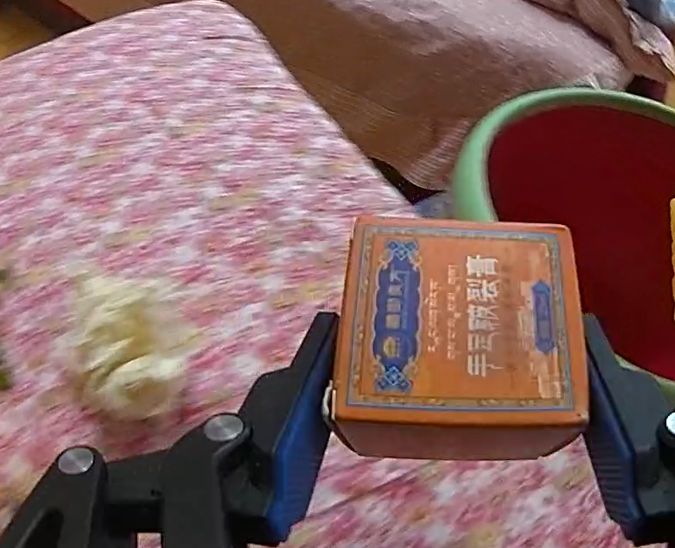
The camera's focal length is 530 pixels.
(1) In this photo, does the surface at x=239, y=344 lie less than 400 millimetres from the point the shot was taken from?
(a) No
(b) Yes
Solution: (b) Yes
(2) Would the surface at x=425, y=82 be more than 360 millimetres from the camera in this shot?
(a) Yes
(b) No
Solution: (a) Yes
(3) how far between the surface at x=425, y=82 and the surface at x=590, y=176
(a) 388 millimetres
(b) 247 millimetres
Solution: (a) 388 millimetres
